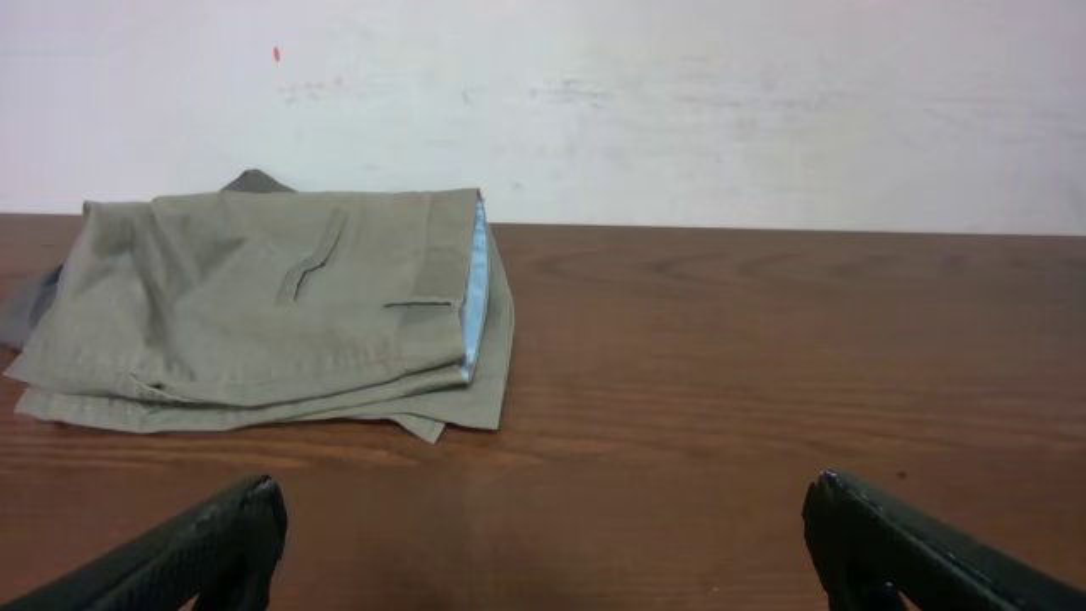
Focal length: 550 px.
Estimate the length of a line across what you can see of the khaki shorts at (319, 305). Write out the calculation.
Real size ≈ 36.0 cm
Opposite edges: (14, 296), (513, 312)
Size in pixels = √((513 - 14)² + (312 - 296)²) = 499 px
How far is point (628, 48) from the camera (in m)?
0.521
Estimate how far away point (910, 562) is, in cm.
7.0
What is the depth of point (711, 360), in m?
0.417
